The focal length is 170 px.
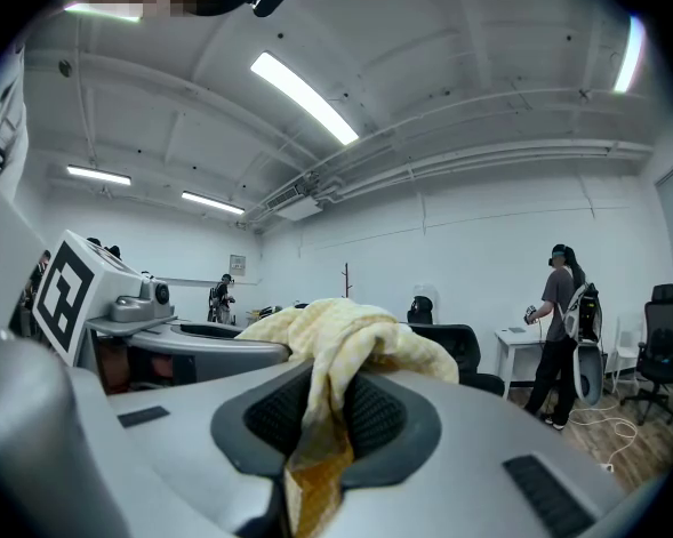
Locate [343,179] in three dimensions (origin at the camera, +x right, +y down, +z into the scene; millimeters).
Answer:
(115, -1442, 2603)

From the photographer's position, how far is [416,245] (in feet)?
7.37

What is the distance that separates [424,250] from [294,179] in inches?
83.40

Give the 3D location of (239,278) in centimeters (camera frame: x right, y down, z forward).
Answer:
(-256.9, 23.8, 418.5)

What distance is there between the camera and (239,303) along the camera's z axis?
4.12 meters

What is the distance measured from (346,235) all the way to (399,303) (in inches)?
57.10

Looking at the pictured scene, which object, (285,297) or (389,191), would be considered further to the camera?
(285,297)

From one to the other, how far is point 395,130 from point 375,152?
454 millimetres

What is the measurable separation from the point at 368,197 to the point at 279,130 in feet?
5.68

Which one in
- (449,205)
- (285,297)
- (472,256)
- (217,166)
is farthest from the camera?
(285,297)

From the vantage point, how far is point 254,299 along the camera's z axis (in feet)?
14.63

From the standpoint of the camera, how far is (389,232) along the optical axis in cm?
252.3

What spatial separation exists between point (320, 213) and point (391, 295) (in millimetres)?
2193

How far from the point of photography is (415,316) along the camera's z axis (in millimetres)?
1416

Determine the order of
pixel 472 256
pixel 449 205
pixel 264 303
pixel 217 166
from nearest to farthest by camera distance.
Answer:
pixel 472 256 → pixel 449 205 → pixel 217 166 → pixel 264 303

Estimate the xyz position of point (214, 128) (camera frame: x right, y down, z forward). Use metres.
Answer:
(-1.716, -2.004, 1.720)

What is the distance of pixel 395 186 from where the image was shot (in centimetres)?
254.1

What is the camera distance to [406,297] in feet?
7.36

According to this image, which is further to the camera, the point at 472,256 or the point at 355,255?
the point at 355,255

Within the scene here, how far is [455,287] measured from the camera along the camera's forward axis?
1.88m

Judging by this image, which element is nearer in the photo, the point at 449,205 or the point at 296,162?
the point at 449,205

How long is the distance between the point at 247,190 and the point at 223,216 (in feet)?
3.69

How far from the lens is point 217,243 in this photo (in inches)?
148.31
